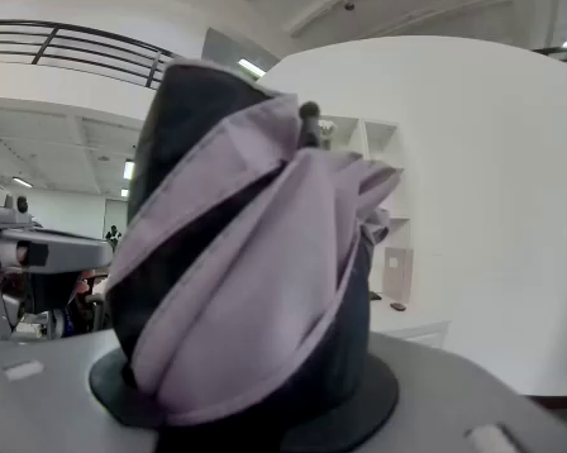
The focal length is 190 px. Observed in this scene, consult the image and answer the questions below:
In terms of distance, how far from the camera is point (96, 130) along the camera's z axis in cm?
177.0

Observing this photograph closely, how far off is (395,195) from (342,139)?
54.5 centimetres

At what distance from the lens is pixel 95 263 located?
0.358 feet

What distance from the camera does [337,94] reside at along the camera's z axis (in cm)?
159.1

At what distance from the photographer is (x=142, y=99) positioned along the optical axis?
1495 mm

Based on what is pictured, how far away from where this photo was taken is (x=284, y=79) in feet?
7.09

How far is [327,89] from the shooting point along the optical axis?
5.516 ft

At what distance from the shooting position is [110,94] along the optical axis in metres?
1.23

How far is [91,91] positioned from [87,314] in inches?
83.97

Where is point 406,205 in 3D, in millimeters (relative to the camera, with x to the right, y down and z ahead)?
(781, -126, 1145)

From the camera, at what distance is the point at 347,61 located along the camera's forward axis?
1583mm

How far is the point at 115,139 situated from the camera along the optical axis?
211.2cm

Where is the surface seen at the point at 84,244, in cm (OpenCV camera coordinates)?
(-15.7, 1.6, 10.1)

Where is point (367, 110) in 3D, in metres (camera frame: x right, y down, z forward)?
(0.703, -0.905, 1.377)
